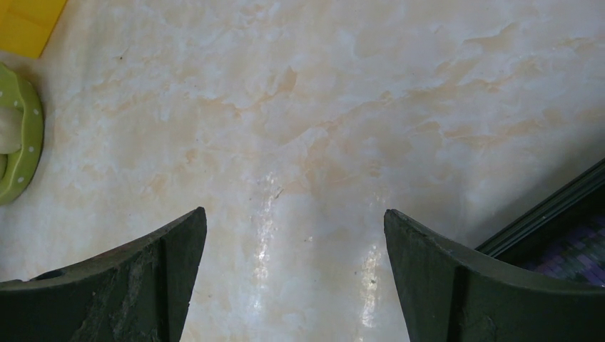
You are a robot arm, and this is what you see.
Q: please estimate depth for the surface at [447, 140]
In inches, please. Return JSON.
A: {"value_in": 7.5}
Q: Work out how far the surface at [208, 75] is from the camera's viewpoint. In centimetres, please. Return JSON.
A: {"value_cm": 27.8}
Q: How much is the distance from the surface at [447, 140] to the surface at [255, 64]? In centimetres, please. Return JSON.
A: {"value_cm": 16.2}
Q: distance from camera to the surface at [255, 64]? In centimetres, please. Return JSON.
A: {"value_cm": 25.7}
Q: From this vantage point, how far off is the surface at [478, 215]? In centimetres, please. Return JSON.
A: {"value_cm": 18.1}
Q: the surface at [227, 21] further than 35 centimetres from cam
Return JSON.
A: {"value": false}
